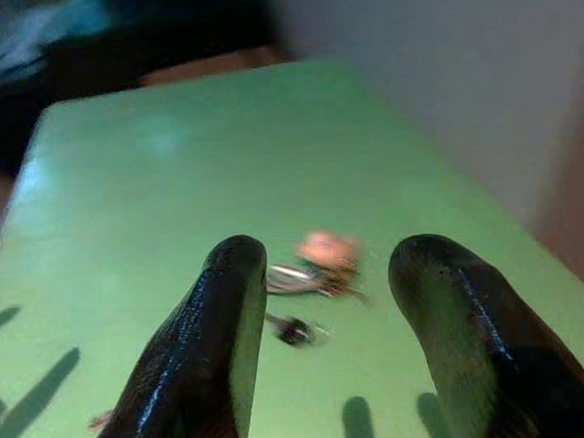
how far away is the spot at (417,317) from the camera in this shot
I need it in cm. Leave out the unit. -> 9.0
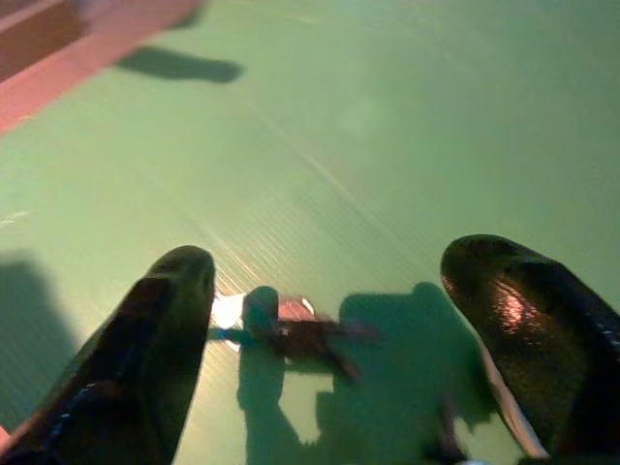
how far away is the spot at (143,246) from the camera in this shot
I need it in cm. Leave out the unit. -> 15.8
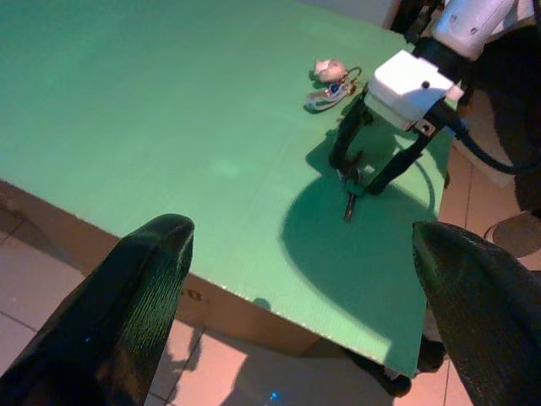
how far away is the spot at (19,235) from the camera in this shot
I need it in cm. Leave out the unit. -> 77.7
